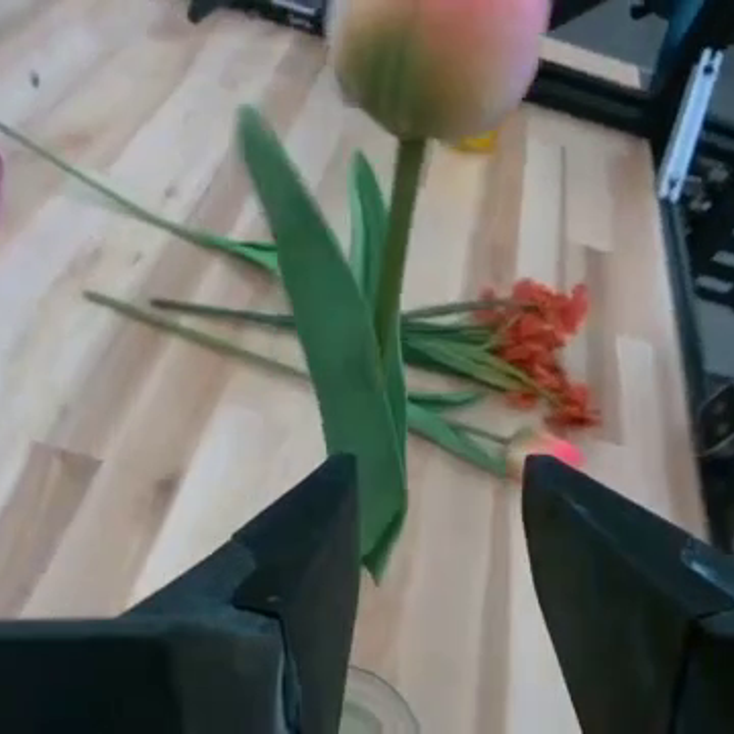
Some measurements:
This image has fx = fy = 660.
The pink tulip at <437, 58>: does the gripper go up or down in its camera picture to point straight at it?
up
how far sideways is the pink tulip at <437, 58> from the tool tip
(in mm) Roughly is fine.
left 3
